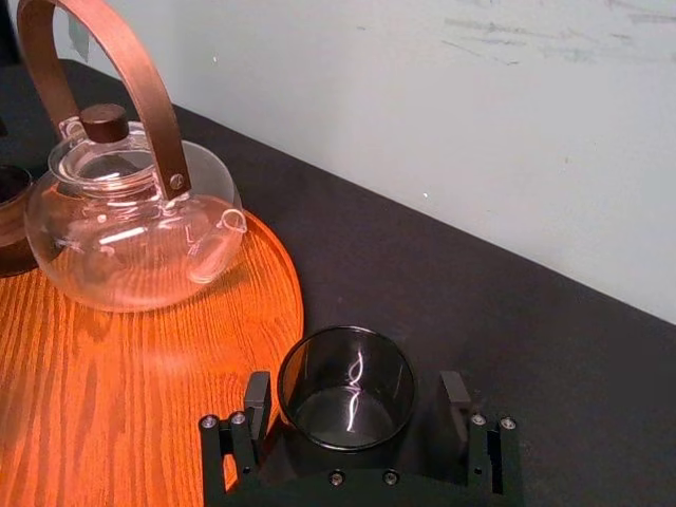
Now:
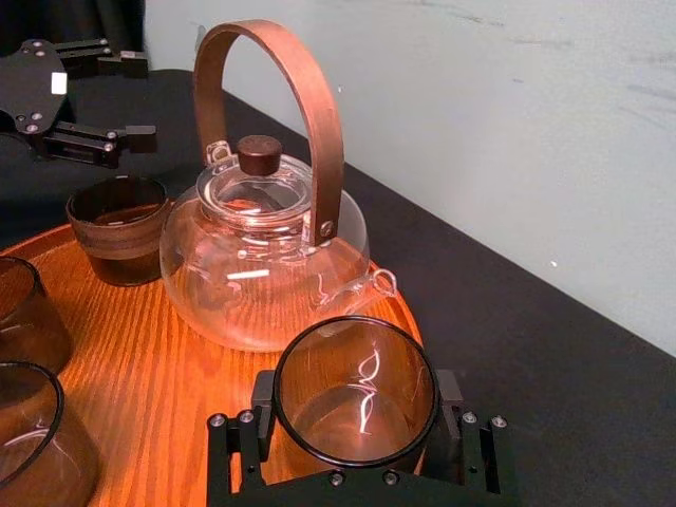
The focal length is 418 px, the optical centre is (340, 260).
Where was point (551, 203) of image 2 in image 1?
[411, 138]
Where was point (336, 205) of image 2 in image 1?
[179, 156]
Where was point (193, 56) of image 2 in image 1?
[66, 42]
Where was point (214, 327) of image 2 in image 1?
[99, 296]
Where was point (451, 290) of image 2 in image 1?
[333, 232]
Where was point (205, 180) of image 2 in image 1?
[59, 154]
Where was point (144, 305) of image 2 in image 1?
[27, 291]
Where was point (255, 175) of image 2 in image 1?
[107, 143]
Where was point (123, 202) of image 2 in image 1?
out of view
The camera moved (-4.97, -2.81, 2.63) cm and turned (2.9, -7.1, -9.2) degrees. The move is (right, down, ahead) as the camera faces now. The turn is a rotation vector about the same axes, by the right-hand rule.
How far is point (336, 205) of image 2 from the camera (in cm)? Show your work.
In image 1: (179, 156)
Lens distortion: small
Without the rotation = (179, 156) rotated by (-2.9, 7.1, 9.2) degrees = (253, 162)
Disparity in x = 253 - 336 = -83 px
Pixels from centre = 253 - 340 = -87 px
Depth = (focal length * move right - pixels from centre * move ahead) / disparity = (418 * (-4.97) - (-87) * 2.63) / (-83) = (-2077.46 - (-228.81)) / (-83) = -1848.65 / (-83) = 22.3 cm
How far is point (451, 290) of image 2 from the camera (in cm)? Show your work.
In image 1: (333, 232)
Lens distortion: small
Without the rotation = (333, 232) rotated by (-2.9, 7.1, 9.2) degrees = (388, 256)
Disparity in x = 388 - 451 = -63 px
Pixels from centre = 388 - 340 = 48 px
Depth = (focal length * move right - pixels from centre * move ahead) / disparity = (418 * (-4.97) - 48 * 2.63) / (-63) = (-2077.46 - 126.24) / (-63) = -2203.7 / (-63) = 35.0 cm
